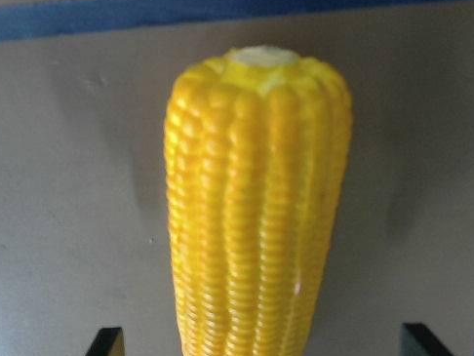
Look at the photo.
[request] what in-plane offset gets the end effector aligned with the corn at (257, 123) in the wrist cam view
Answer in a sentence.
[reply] Lining the jaws up with the corn at (257, 123) requires a translation of 0.2 in to the left and 3.0 in up.
